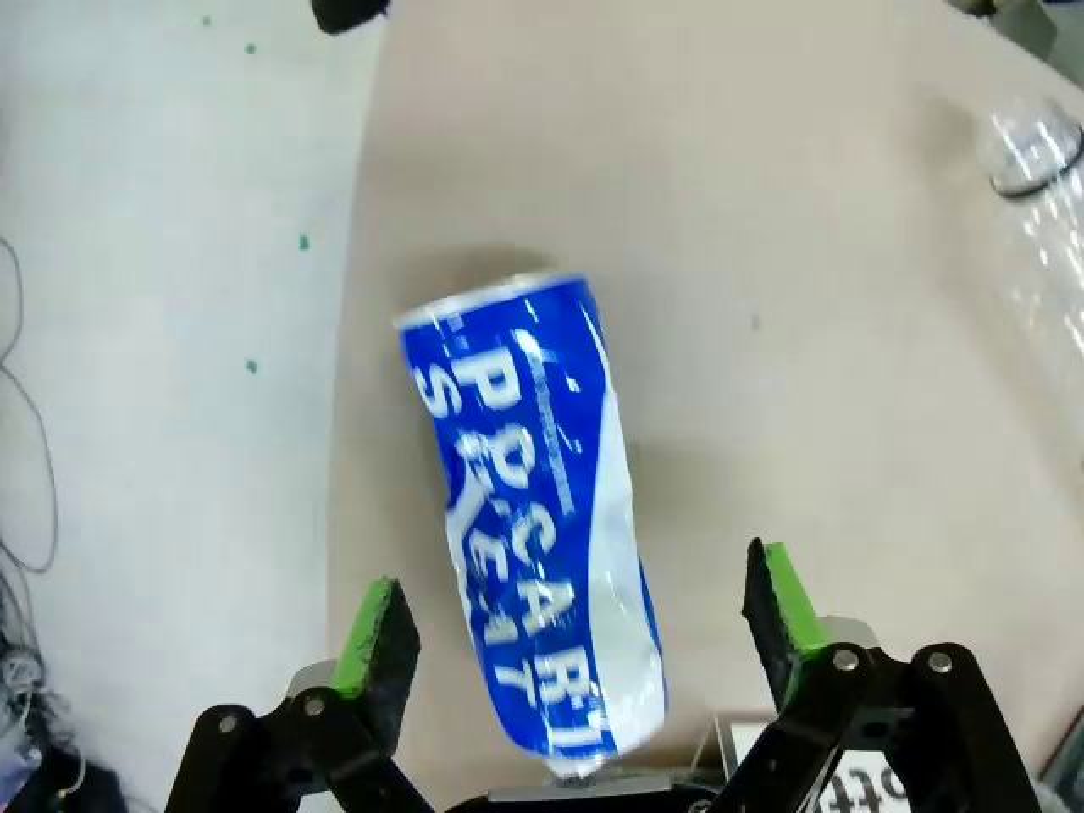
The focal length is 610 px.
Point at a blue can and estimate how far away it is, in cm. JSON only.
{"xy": [510, 365], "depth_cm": 14.0}
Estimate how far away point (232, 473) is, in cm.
105.2
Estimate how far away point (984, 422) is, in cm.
20.1
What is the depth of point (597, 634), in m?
0.151
